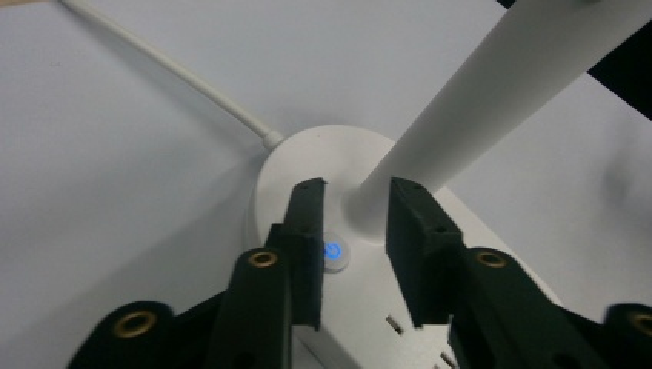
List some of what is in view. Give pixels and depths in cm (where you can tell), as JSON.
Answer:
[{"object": "white cord", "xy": [169, 65]}, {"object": "pole", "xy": [494, 100], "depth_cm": 8.1}, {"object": "round button", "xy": [335, 254], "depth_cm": 12.7}]

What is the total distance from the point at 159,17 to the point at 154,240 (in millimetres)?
147

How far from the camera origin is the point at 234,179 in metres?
0.165

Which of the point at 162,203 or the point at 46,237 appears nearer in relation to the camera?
the point at 46,237

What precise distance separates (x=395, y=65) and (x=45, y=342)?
272mm

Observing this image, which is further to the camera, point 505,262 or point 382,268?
point 382,268

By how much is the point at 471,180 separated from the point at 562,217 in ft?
0.282

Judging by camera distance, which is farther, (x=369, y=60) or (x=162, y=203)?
(x=369, y=60)

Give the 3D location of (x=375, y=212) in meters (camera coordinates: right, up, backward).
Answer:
(0.019, -0.011, -0.127)

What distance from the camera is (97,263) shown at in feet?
0.409

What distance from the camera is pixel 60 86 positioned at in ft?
0.511

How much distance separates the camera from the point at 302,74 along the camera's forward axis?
22.6cm

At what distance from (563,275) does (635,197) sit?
0.176 meters

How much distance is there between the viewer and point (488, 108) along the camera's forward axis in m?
0.084

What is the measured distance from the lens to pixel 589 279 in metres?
0.229

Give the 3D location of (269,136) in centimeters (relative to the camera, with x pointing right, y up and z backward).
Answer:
(-2.8, 2.4, -16.5)

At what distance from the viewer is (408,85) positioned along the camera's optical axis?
0.269m

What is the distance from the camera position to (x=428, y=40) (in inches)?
12.72
